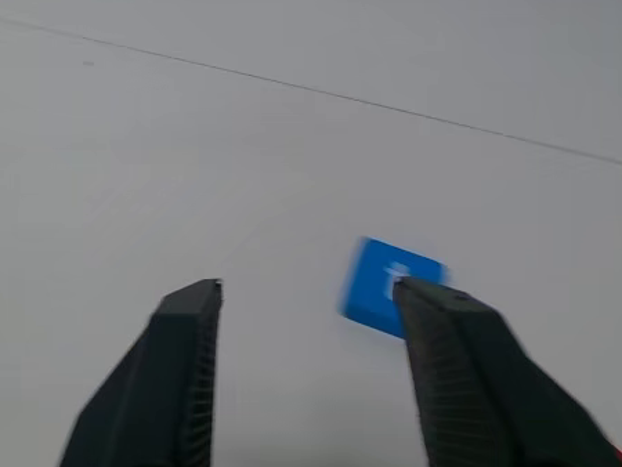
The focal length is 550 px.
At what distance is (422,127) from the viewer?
0.869 ft

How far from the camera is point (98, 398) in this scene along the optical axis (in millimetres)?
64

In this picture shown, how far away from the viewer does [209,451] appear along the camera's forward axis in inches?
2.80

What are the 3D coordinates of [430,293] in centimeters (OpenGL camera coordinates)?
(1.9, -1.0, -8.8)

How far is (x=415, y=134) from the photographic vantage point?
0.260 metres

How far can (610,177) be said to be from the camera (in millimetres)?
264

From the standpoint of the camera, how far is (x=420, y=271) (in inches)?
7.15

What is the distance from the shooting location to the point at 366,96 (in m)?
0.272

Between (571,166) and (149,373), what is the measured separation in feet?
0.808

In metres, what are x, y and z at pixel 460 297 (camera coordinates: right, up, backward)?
(0.023, -0.010, -0.088)

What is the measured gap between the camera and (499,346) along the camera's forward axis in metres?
0.073

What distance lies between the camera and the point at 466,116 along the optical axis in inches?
10.91

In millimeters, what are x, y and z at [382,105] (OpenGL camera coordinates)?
(34, 62, -270)
